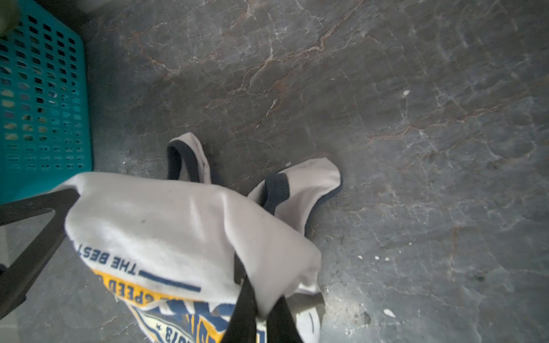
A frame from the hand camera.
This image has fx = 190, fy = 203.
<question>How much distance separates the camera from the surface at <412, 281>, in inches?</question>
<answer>6.3 in.</answer>
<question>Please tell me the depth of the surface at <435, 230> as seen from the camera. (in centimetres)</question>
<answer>15.2 cm.</answer>
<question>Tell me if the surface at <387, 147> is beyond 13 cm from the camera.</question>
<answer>Yes.</answer>
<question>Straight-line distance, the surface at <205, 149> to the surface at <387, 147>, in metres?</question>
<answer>0.182 m.</answer>
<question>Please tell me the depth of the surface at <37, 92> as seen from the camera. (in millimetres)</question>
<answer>228 mm.</answer>
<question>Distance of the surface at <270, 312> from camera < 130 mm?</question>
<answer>Yes.</answer>
